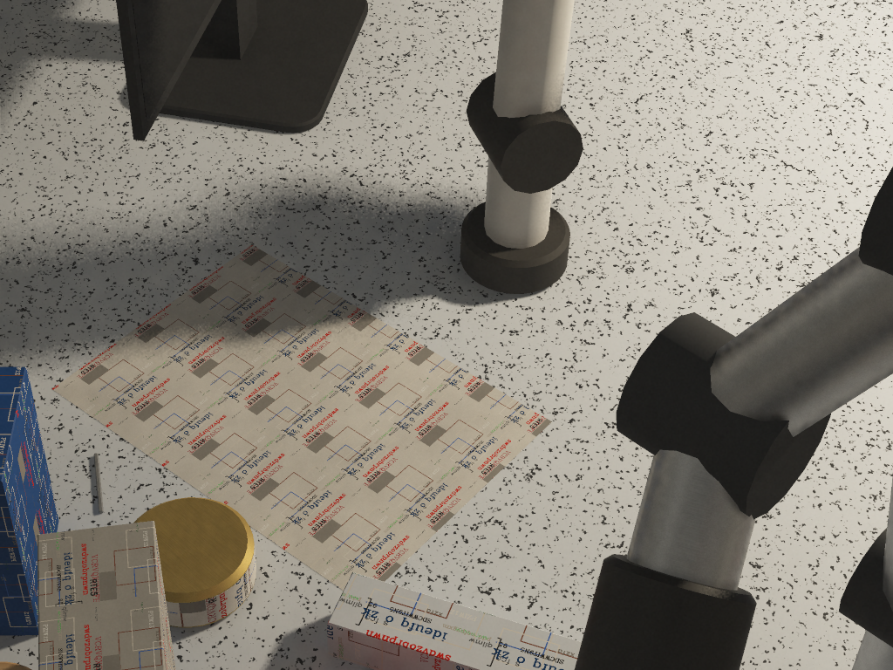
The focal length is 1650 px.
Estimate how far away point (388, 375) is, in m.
1.216
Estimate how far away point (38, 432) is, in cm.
104.0
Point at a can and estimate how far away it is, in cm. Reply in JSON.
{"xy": [202, 559], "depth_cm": 104.5}
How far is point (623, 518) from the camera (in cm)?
112.5
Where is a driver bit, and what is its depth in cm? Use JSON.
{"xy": [98, 483], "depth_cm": 112.9}
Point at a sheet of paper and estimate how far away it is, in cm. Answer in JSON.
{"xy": [304, 416], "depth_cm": 118.3}
